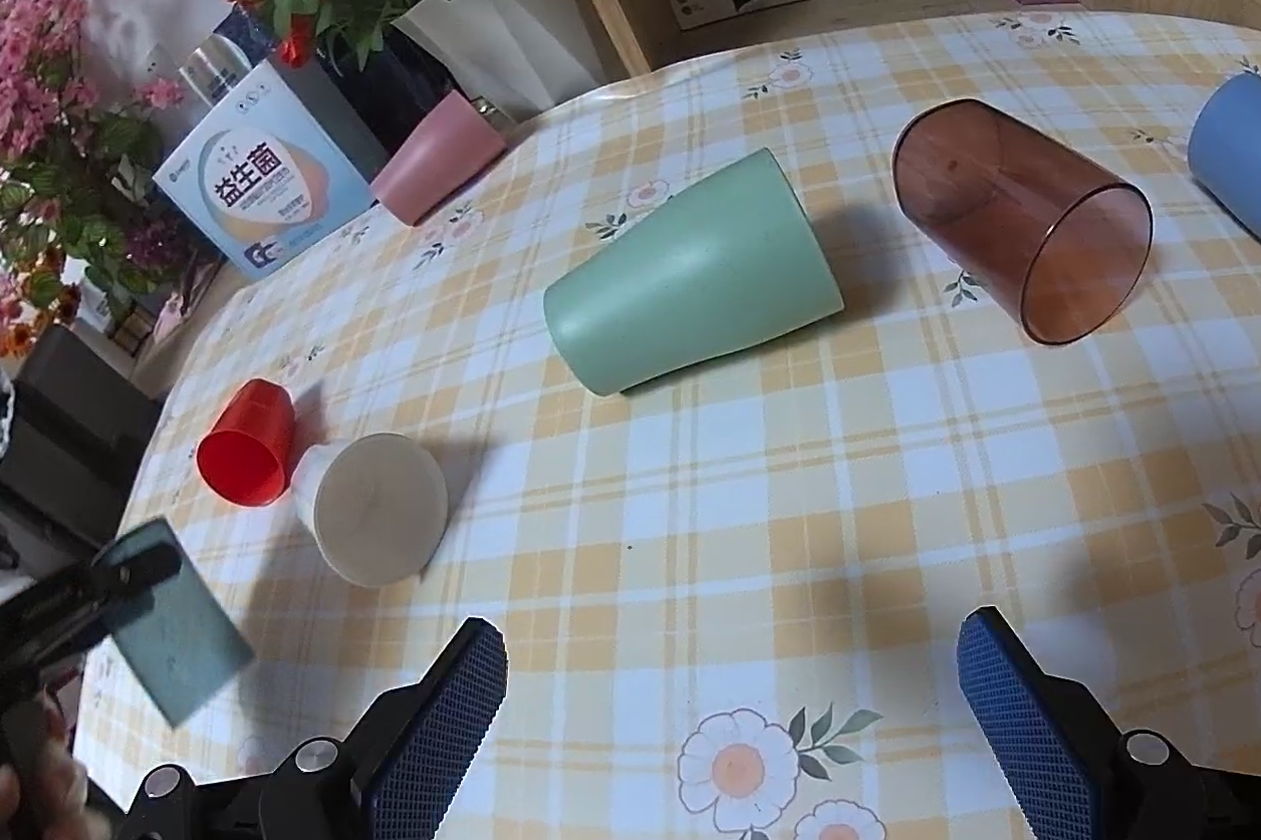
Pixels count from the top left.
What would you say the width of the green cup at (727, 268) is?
That'd be about 60 mm.
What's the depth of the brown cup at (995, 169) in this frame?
Approximately 187 mm.
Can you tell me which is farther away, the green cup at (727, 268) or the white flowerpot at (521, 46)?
I think the white flowerpot.
